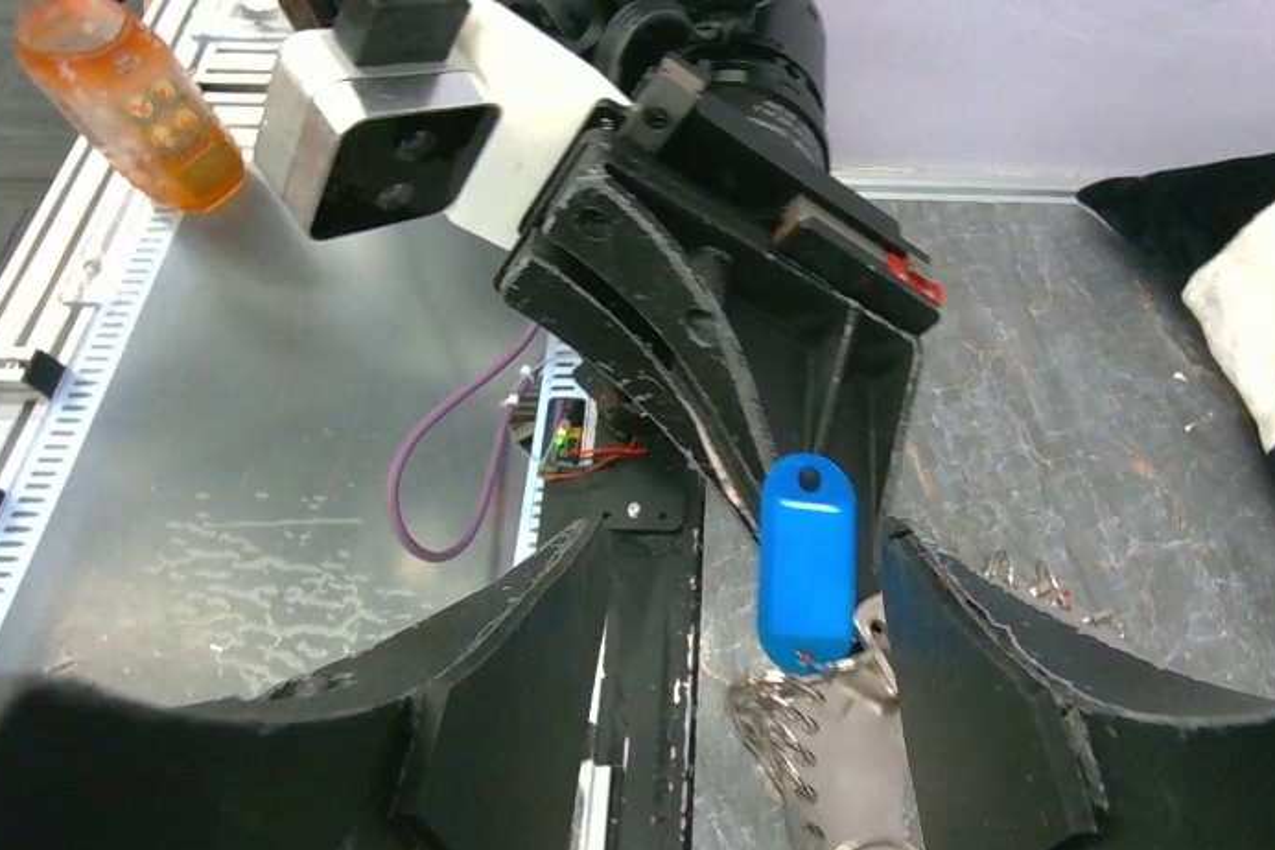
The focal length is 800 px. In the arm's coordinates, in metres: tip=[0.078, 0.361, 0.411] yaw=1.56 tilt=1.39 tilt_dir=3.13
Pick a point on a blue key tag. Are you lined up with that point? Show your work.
Blue key tag: at (806, 585)
Where the gripper would land if lowered vertically: (730, 777)
Offset right in the image ≈ 0.014 m
Offset up in the image ≈ 0.000 m
Image right, in the arm's axes = (cos(yaw), sin(yaw)) = (cos(1.56), sin(1.56)) = (0.011, 1.000)
Image up, in the arm's axes = (-sin(yaw), cos(yaw)) = (-1.000, 0.011)
Move = offset right × image right + offset up × image up = 0.014 × (0.011, 1.000) + 0.000 × (-1.000, 0.011) = (0.000, 0.014) m
Target = tip + move = (0.078, 0.361) + (0.000, 0.014) = (0.078, 0.375) m
Length of the move = √(0.000² + 0.014²) = 0.014 m
Lined up (within 0.02 m)? 0.014 < 0.02, so yes
